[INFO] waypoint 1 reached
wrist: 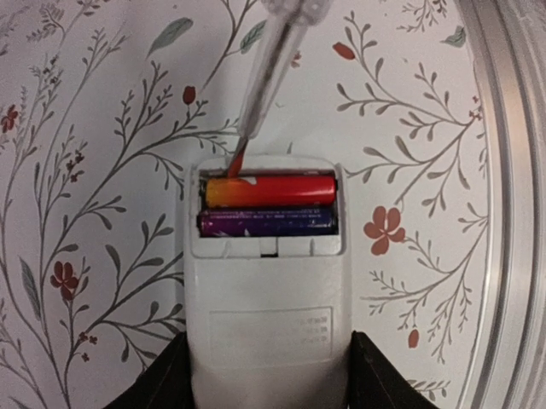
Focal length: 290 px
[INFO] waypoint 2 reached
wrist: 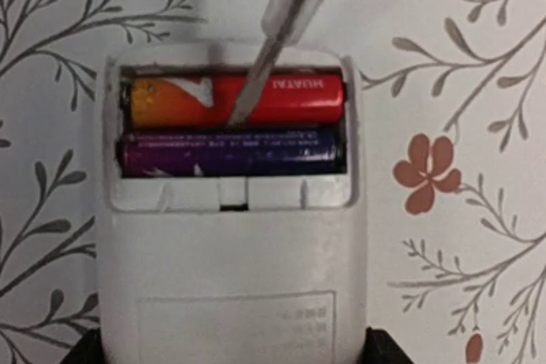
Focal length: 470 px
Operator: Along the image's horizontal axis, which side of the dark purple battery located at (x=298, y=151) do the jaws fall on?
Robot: left
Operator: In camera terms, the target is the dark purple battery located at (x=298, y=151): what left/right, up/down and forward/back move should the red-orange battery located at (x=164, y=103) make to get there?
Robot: 2.6 centimetres to the right, then 0.9 centimetres down, then 0.0 centimetres back
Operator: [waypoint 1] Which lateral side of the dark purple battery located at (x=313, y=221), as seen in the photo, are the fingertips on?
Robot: left
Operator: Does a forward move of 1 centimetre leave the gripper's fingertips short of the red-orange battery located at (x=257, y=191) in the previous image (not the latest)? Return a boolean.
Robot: true
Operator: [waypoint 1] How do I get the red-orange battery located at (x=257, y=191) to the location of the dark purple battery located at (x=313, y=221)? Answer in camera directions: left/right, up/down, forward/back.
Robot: 1.8 centimetres to the right, then 0.9 centimetres down, then 0.0 centimetres back
